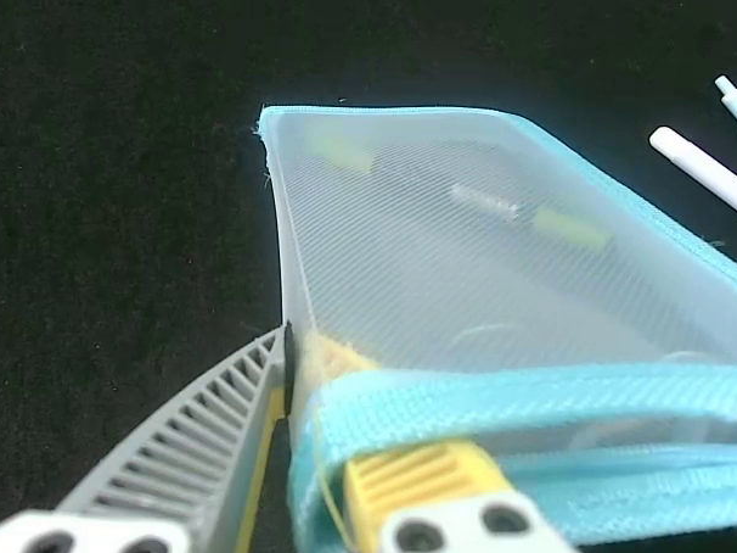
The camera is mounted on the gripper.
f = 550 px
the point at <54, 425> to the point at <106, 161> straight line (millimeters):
129
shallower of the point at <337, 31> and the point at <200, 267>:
point at <200, 267>
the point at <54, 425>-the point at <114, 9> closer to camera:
point at <54, 425>
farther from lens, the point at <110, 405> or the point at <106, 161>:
point at <106, 161>
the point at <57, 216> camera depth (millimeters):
264
